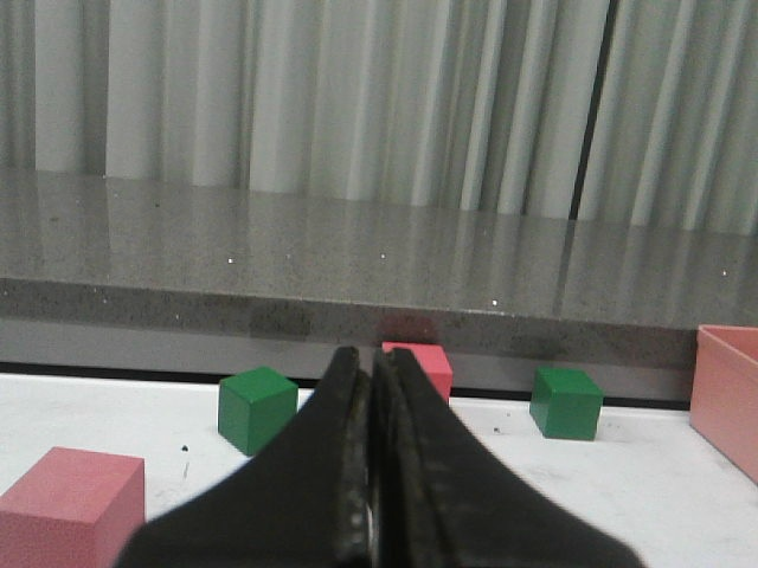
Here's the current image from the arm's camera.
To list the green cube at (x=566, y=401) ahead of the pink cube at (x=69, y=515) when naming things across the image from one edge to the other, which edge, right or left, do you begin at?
right

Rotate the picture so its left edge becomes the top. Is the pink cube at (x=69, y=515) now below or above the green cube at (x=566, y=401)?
above

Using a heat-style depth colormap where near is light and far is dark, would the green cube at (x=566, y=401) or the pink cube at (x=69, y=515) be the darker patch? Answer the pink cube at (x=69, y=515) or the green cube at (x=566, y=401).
the green cube

